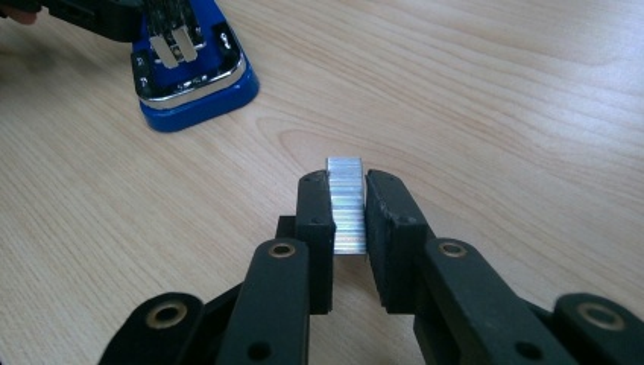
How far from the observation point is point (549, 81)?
155 mm

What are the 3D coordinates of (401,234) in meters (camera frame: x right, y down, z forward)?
(0.018, 0.012, 0.073)

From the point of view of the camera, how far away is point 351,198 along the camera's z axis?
95 millimetres

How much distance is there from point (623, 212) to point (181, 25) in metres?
0.182

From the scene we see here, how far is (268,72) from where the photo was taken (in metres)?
0.178

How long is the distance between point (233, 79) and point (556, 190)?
145mm

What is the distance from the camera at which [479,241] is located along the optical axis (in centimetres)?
11.6

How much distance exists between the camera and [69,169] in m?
0.154

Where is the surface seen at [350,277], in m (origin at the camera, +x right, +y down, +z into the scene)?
(0.010, 0.033, 0.114)

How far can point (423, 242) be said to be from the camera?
2.89 inches

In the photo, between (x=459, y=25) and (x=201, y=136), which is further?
(x=459, y=25)

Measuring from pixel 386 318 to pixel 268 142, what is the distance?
0.089 m

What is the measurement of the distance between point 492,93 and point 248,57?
0.426 ft

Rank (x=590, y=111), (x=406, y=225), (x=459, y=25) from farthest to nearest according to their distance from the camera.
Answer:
(x=459, y=25) → (x=590, y=111) → (x=406, y=225)

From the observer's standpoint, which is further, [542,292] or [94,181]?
[94,181]

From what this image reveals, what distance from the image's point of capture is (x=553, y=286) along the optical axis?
0.105m

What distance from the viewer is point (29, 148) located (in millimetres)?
164

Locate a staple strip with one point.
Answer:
(347, 206)
